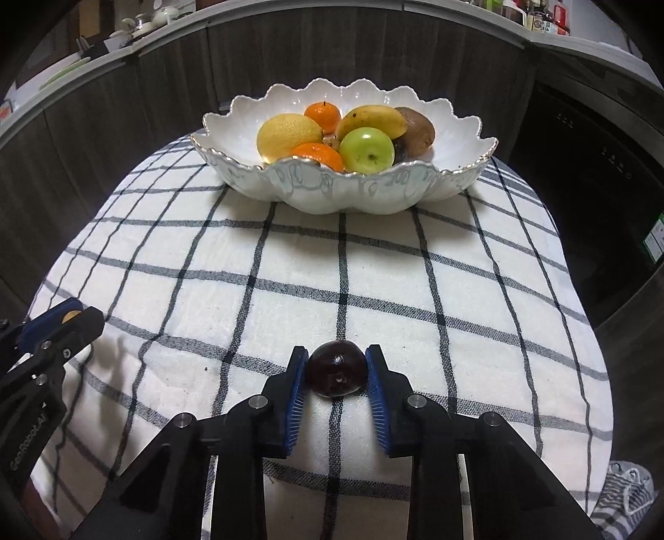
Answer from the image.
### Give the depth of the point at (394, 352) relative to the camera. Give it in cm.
13.2 cm

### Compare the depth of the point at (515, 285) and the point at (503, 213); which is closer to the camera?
the point at (515, 285)

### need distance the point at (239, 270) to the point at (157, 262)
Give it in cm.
7.7 cm

